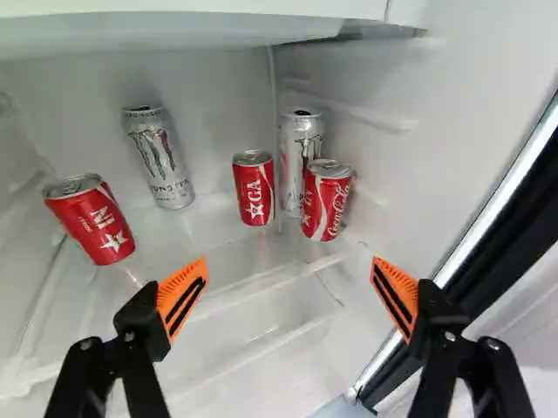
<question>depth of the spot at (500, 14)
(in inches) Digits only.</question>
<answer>4.6</answer>
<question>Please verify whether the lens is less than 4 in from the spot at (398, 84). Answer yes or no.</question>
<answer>no</answer>
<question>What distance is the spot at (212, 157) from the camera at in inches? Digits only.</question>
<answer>15.5</answer>
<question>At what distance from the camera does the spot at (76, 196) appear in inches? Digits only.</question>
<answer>8.1</answer>
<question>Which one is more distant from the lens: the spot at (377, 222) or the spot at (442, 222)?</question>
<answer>spot at (377, 222)</answer>
